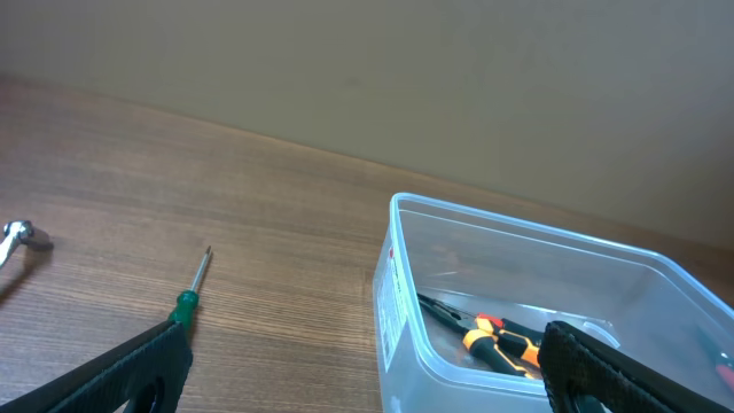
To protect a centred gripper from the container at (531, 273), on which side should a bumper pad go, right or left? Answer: right
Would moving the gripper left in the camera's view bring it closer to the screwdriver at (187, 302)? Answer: yes
